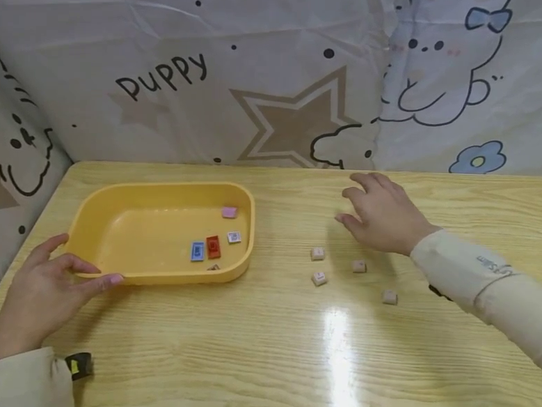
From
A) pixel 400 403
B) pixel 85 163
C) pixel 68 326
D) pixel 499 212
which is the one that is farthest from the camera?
pixel 85 163

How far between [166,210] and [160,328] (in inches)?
7.66

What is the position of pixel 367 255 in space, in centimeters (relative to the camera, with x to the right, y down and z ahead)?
(14.5, 8.7, 50.4)

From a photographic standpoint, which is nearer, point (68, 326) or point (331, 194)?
point (68, 326)

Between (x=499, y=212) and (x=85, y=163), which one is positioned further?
(x=85, y=163)

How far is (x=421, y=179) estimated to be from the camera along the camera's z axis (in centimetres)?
59.7

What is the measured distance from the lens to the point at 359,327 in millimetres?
438

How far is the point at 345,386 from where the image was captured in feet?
1.300

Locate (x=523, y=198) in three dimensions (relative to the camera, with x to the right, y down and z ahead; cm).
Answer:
(42.8, -0.9, 55.5)

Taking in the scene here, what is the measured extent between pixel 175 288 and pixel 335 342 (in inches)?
9.13

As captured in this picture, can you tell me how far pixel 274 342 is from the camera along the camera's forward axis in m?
0.436

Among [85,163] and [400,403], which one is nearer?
[400,403]

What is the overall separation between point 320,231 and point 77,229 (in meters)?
0.366

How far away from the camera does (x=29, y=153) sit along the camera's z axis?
0.572 metres

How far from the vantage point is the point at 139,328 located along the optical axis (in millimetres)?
456

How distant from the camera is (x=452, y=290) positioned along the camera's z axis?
1.034ft

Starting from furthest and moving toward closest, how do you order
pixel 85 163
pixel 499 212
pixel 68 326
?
1. pixel 85 163
2. pixel 499 212
3. pixel 68 326

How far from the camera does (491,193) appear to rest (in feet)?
1.852

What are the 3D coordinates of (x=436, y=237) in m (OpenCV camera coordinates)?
(0.166, 0.038, 0.333)

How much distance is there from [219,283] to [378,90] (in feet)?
1.232

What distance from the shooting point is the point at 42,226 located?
1.872ft

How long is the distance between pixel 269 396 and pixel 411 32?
52.2 cm

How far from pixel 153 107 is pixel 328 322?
0.431 metres
